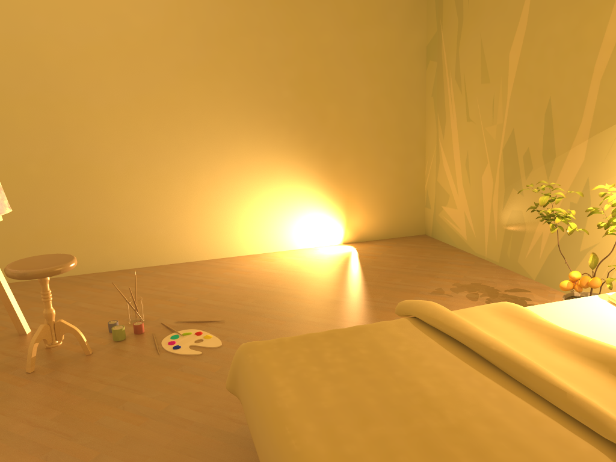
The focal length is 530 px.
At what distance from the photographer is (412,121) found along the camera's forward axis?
5.09 m

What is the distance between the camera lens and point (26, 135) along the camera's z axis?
417cm

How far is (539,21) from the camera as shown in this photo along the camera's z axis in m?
3.55

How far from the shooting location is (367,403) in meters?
1.57

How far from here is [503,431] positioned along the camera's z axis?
141 cm

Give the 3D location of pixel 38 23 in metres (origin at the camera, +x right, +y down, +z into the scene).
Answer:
(-2.04, -1.57, 4.04)

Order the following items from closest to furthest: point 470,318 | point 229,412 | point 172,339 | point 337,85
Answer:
point 470,318 < point 229,412 < point 172,339 < point 337,85

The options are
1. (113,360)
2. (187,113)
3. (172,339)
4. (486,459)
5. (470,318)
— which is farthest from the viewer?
(187,113)

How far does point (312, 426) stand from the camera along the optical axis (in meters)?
1.47

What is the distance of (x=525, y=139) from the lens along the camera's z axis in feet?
12.5

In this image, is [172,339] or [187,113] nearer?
[172,339]

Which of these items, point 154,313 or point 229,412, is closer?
point 229,412

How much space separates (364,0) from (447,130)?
1365 mm

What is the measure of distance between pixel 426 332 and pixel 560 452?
75 cm

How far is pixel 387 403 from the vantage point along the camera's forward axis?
157 cm

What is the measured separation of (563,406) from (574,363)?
35cm

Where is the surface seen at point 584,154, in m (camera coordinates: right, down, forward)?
(1.71, -0.47, 3.30)

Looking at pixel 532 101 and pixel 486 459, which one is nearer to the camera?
pixel 486 459

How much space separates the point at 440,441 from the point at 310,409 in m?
0.38

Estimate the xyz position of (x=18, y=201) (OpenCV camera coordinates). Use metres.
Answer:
(-2.30, -0.23, 4.25)

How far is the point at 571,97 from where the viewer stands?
3.35 metres

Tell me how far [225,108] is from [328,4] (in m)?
1.28

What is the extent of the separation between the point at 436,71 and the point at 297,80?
1.28 m
